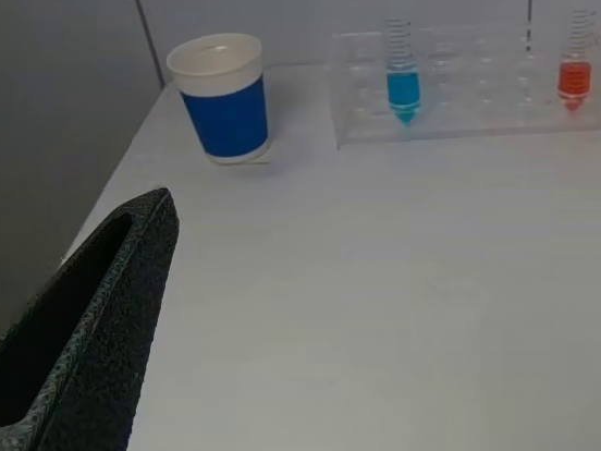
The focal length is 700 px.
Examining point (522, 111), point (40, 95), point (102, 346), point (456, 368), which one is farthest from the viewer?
point (40, 95)

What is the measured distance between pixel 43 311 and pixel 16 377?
0.035 feet

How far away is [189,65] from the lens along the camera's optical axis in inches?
23.90

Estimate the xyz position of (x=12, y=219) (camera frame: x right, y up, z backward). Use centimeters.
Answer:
(-39.6, 0.8, -104.9)

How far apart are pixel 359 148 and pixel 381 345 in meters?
0.235

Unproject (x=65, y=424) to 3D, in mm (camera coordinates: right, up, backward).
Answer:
(-26, -22, -82)

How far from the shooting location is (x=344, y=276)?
0.489 m

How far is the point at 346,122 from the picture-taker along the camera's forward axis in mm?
626

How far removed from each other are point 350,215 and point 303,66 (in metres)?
0.280

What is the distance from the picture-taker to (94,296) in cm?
9.8

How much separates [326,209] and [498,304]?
0.168 metres

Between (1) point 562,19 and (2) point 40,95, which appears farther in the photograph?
(2) point 40,95

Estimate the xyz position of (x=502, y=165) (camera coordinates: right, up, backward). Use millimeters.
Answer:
(167, 50, -561)

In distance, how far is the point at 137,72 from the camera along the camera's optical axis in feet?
2.757

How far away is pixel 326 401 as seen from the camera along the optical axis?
1.331 ft

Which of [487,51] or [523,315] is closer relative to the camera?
[523,315]

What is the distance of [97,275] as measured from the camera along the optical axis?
0.338ft

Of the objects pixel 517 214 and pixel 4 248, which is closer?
pixel 517 214

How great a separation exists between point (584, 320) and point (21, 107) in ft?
2.418

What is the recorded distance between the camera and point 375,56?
2.169ft

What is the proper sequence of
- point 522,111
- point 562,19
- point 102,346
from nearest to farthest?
point 102,346, point 522,111, point 562,19

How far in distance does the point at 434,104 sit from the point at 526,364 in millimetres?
271

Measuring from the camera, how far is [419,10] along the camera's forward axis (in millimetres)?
720
